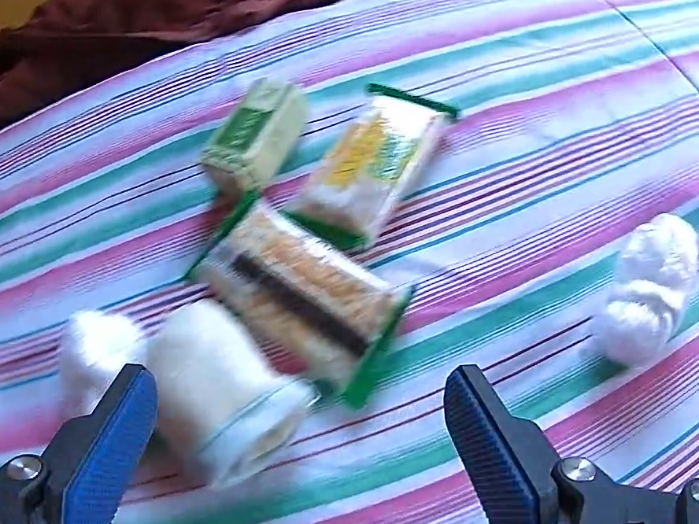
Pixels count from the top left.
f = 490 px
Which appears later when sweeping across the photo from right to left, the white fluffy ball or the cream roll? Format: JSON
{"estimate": "the white fluffy ball"}
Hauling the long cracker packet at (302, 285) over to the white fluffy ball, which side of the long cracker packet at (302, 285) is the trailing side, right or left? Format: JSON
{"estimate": "right"}
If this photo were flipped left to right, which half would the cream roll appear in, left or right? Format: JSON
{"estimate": "right"}
